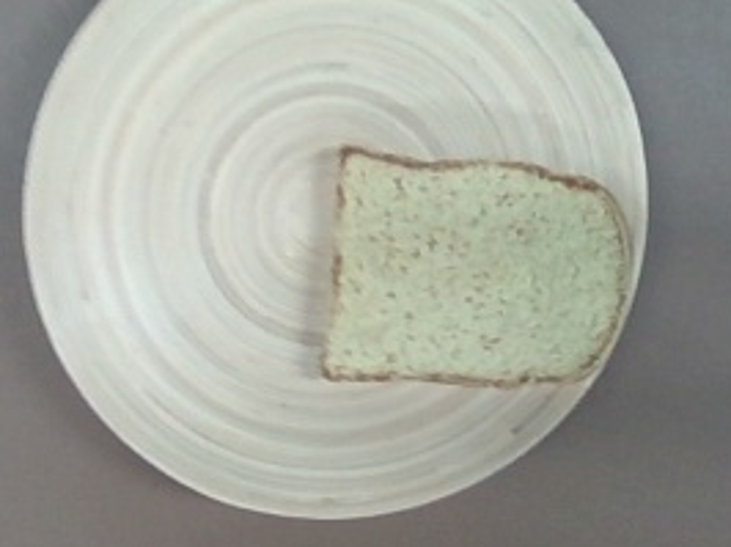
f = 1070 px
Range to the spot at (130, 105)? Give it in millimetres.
514mm

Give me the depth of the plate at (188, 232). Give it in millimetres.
536mm

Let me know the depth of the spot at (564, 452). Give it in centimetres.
59.8cm

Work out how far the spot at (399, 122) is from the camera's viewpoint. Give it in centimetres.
54.5cm

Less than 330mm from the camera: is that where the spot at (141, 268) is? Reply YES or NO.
NO

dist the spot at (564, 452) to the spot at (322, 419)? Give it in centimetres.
14.2cm

